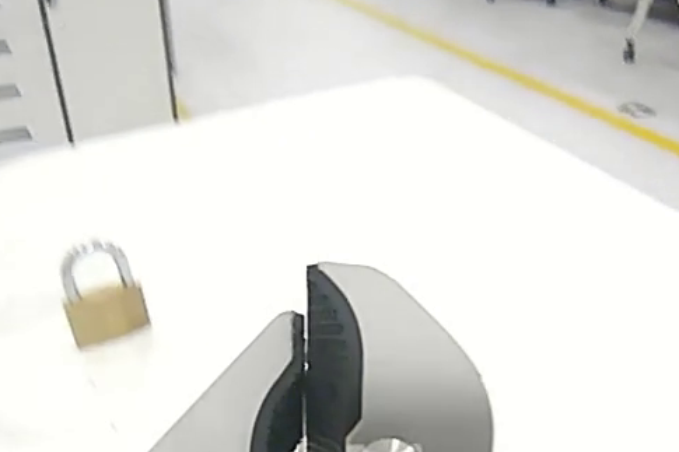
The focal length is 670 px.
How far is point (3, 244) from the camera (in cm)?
49.9
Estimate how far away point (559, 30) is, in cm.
337.0
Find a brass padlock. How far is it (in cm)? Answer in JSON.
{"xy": [102, 314], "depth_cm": 38.3}
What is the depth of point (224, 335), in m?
0.39
